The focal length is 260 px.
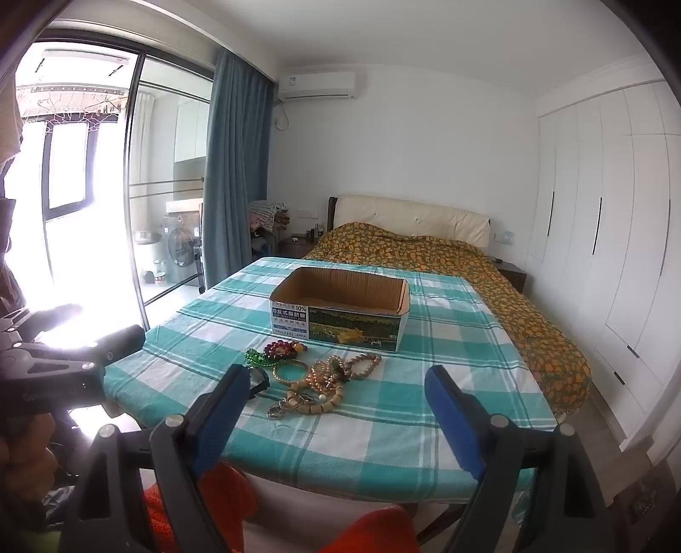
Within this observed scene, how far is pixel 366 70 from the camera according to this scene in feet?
6.874

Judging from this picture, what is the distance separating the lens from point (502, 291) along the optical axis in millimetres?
1648

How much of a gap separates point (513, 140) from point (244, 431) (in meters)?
3.358

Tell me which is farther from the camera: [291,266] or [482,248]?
[482,248]

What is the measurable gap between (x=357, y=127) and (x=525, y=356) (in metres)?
2.625

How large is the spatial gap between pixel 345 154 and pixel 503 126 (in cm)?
188.4

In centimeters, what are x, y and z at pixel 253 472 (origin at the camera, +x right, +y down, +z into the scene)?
(-11.2, 24.2, 28.1)

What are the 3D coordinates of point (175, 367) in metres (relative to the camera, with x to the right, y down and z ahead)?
(-0.307, 0.141, 0.421)

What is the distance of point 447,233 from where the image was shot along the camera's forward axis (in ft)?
8.116

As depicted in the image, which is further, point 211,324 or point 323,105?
point 323,105

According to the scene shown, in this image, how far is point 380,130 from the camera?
237.3 cm

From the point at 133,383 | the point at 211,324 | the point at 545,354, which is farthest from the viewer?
the point at 545,354

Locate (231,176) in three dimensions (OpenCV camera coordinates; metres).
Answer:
(-0.870, -0.984, 1.910)

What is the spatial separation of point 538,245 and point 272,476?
3.182 metres

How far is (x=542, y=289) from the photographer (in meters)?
2.145

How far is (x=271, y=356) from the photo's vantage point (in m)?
0.473

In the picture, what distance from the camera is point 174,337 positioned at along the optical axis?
0.507 m

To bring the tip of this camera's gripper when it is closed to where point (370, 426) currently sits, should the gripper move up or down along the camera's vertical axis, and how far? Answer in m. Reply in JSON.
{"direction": "down", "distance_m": 0.158}

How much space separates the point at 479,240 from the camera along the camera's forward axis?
7.984 feet

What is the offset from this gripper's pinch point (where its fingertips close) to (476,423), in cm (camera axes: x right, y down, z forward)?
(5.3, 1.3, -4.9)

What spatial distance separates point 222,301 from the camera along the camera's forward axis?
2.302ft

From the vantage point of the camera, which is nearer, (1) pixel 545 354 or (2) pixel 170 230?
(1) pixel 545 354

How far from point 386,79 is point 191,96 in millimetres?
2002

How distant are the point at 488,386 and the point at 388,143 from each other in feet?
8.833

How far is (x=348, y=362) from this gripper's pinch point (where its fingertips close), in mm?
367

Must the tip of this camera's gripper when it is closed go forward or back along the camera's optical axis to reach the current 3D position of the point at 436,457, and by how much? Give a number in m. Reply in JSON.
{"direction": "forward", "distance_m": 0.158}

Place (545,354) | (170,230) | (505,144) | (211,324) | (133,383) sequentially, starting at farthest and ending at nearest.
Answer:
(170,230), (505,144), (545,354), (211,324), (133,383)
